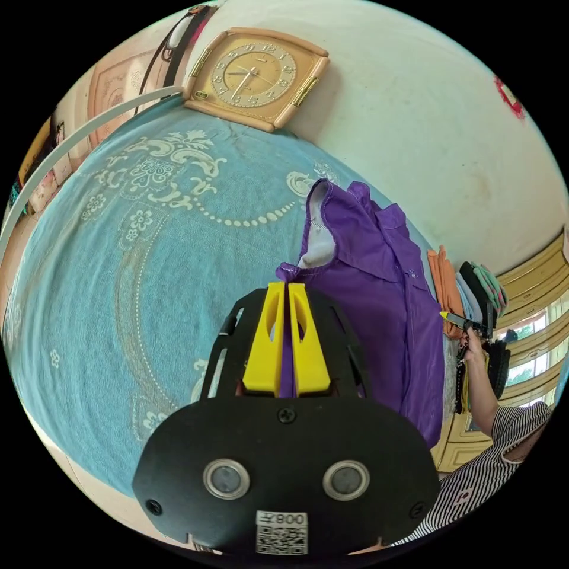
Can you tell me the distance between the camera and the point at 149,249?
0.570ft

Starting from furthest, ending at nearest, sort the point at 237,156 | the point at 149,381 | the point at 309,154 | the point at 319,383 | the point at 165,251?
the point at 309,154
the point at 237,156
the point at 165,251
the point at 149,381
the point at 319,383

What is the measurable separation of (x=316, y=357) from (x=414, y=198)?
896 millimetres

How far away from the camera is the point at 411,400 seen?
10.78 inches

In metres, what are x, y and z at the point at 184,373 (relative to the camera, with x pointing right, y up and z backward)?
(-0.115, -0.094, -0.152)

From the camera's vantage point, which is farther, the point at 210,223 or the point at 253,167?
the point at 253,167

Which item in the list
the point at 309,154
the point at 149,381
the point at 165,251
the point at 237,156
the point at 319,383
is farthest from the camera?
the point at 309,154

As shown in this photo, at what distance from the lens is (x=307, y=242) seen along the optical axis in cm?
28.8

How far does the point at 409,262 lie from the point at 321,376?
540 mm

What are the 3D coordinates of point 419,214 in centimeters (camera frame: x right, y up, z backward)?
(67.6, 37.9, -63.5)

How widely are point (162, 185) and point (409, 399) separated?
0.661m

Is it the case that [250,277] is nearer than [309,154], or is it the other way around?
[250,277]

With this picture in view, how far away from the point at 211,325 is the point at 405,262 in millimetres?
519

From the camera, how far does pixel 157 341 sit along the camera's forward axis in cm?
15.1

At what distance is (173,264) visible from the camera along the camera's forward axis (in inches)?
7.28

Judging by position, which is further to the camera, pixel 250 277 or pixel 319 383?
pixel 250 277

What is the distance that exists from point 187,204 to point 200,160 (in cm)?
13.6

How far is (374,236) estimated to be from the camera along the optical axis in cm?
38.7

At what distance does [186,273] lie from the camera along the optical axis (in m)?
0.190

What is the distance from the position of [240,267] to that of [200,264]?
55 mm

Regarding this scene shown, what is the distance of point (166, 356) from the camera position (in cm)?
15.0

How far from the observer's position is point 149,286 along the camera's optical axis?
6.41 inches

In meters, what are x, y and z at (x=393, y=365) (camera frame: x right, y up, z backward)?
(0.222, -0.159, -0.285)
